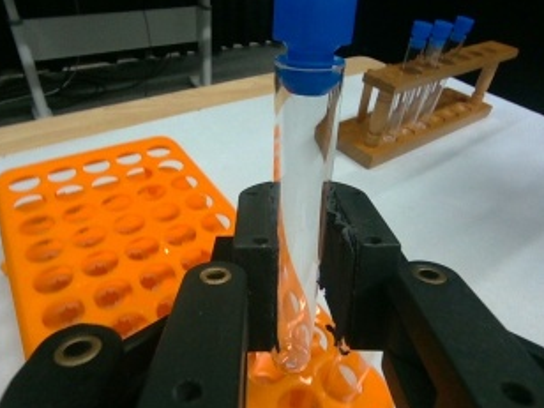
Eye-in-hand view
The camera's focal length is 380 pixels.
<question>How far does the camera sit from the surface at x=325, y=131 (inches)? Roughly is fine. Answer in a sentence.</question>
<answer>From the lens, the surface at x=325, y=131 is about 3 in away.</answer>
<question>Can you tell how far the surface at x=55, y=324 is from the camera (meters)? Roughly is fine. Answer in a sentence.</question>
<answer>The z-distance from the camera to the surface at x=55, y=324 is 0.17 m.</answer>
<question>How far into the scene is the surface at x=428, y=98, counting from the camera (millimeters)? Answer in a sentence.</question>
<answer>In this image, the depth of the surface at x=428, y=98 is roughly 410 mm.</answer>
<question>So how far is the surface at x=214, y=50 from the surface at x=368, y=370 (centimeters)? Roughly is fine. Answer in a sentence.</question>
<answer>A straight line from the surface at x=214, y=50 to the surface at x=368, y=370 would be 250 cm long.</answer>
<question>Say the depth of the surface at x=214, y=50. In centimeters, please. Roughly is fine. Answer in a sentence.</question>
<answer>Seen from the camera, the surface at x=214, y=50 lies at a depth of 241 cm.</answer>
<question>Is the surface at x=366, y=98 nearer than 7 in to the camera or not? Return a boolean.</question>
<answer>false</answer>
